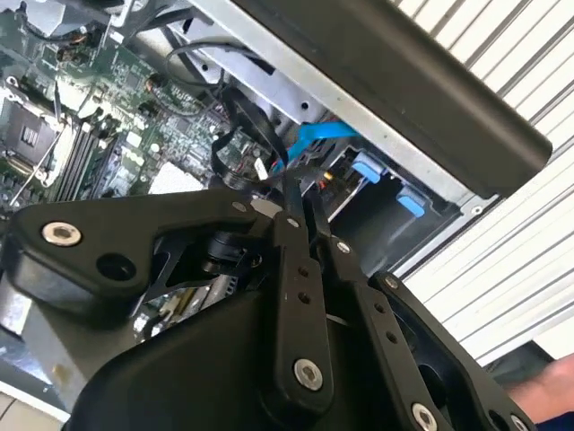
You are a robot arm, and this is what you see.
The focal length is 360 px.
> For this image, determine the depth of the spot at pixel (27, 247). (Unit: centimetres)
6.5 cm.
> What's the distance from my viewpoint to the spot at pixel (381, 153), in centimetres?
18.6 cm.
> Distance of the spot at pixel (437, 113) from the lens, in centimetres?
15.8 cm.
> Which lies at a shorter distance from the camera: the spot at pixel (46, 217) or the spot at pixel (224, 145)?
The spot at pixel (46, 217).
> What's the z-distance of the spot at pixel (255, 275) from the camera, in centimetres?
11.0 cm.
